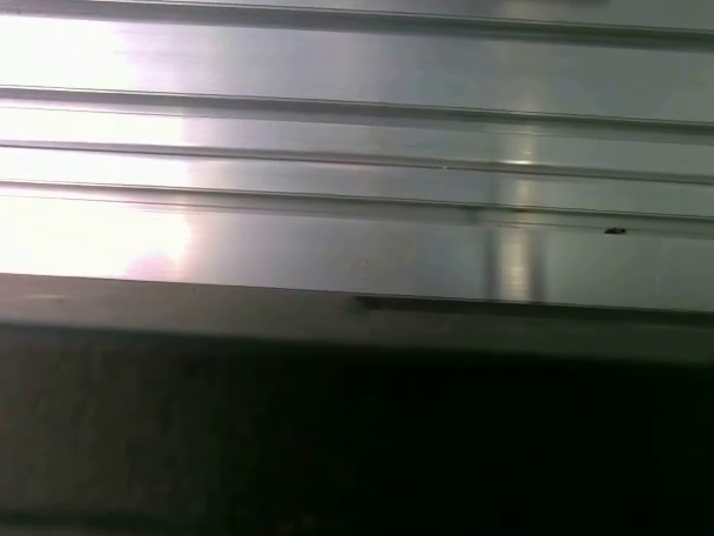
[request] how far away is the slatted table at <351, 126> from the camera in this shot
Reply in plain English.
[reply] 0.20 metres, roughly.
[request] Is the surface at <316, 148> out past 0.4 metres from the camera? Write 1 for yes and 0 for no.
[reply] 0
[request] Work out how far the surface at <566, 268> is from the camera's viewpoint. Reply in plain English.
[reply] Somewhere near 0.20 metres.
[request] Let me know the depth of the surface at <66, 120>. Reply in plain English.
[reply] It's about 0.20 metres away.
